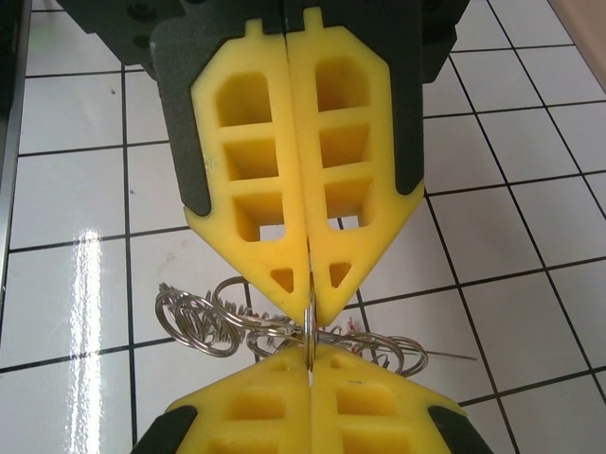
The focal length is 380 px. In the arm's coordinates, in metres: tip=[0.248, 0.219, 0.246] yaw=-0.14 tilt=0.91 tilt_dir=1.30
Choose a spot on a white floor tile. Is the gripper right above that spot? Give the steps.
White floor tile: pixel (68, 193)
Spot straight below the gripper: (264, 394)
Offset right in the image: about -0.189 m
Offset up in the image: about 0.175 m
Image right, in the arm's axes = (cos(yaw), sin(yaw)) = (cos(-0.14), sin(-0.14)) = (0.990, -0.140)
Image up, in the arm's axes = (-sin(yaw), cos(yaw)) = (0.140, 0.990)
Move = offset right * image right + offset up * image up = -0.189 * (0.990, -0.140) + 0.175 * (0.140, 0.990) = (-0.163, 0.200) m
Goal = tip + move = (0.248, 0.219) + (-0.163, 0.200) = (0.085, 0.419) m
Length of the move = sqrt((-0.163)^2 + 0.200^2) = 0.258 m
Lined up (within 0.02 m)? 0.258 >= 0.02, so no
